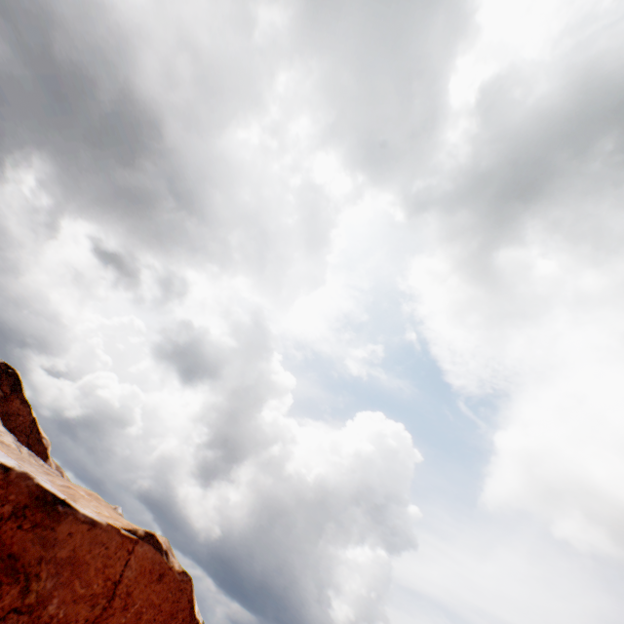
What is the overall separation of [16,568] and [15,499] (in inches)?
80.7

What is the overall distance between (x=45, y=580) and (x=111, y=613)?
351cm

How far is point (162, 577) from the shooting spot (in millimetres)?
13945

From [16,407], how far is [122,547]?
47833 millimetres

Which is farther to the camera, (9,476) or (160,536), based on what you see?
(160,536)

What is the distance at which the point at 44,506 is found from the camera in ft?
33.6

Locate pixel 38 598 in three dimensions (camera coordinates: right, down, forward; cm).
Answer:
(-887, 928, 1012)

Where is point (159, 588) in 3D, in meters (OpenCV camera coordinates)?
(-6.74, 12.22, 13.79)

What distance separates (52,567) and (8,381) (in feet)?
165

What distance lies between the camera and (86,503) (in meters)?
13.7

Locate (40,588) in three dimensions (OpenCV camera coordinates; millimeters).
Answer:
(-8812, 8970, 10125)

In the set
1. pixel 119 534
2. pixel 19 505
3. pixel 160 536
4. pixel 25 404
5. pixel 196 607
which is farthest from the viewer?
pixel 25 404

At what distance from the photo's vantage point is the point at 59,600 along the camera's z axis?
1055cm

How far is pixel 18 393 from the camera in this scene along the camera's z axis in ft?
150

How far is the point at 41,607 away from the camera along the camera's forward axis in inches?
400

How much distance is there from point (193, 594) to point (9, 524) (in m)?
10.5

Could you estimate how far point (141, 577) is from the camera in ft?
42.6

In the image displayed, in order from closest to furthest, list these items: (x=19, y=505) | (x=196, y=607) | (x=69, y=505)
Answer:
(x=19, y=505)
(x=69, y=505)
(x=196, y=607)

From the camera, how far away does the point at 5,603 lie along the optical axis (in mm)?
9547

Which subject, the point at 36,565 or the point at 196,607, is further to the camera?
the point at 196,607

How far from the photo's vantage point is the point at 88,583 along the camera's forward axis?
36.8 ft

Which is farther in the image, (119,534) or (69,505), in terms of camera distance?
(119,534)

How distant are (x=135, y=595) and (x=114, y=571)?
1.73 meters
